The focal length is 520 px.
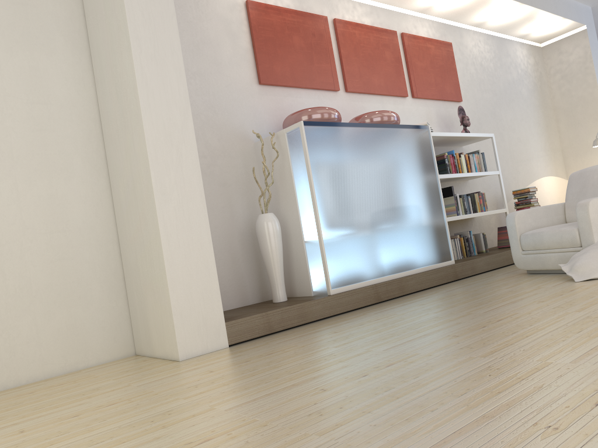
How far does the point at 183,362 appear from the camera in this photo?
3122 mm

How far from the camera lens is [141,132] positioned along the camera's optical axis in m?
3.28

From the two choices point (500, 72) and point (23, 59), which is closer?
point (23, 59)

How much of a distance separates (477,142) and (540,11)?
207 cm

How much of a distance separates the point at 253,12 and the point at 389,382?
3881mm

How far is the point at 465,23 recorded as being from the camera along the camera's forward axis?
709 cm

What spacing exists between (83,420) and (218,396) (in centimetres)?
57

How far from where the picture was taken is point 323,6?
5.44m

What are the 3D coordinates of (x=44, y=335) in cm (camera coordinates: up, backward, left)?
(-73, -338, 166)

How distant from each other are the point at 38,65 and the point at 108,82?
50 centimetres

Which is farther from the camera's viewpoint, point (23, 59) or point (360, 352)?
point (23, 59)

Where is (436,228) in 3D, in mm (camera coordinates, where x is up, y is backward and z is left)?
(-42, -4987, -1324)

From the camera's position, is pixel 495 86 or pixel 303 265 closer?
pixel 303 265

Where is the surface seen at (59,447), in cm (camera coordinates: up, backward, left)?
(-80, -186, 86)

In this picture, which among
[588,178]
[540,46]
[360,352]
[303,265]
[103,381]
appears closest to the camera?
[360,352]

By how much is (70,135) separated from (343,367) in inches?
102

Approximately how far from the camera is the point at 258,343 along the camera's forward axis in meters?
3.36

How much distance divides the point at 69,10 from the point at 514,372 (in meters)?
3.76

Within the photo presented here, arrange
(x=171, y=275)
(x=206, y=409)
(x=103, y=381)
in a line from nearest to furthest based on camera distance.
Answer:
(x=206, y=409) < (x=103, y=381) < (x=171, y=275)

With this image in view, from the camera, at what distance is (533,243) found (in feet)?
14.7

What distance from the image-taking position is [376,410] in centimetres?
168

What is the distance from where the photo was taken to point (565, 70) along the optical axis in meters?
8.28

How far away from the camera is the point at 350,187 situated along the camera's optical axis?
434 centimetres
